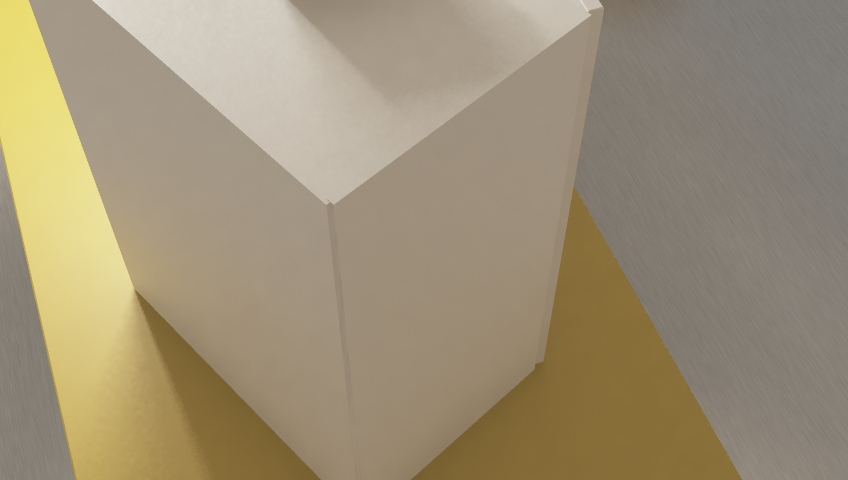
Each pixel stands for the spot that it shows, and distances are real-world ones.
As the crow flies, the spot at (595, 95) to the spot at (826, 102) is 0.51 meters.
The range from the camera to the spot at (833, 234) is 2.38 meters.
Looking at the spot at (595, 95) and the spot at (550, 298), the one further back is the spot at (595, 95).
Depth-wise, the spot at (826, 102) exceeds the spot at (732, 335) by 0.34 meters.
Of the spot at (498, 196) and the spot at (415, 458), the one farther from the camera is the spot at (415, 458).
The spot at (550, 298) and the spot at (833, 234) sit about 1.34 meters from each other.
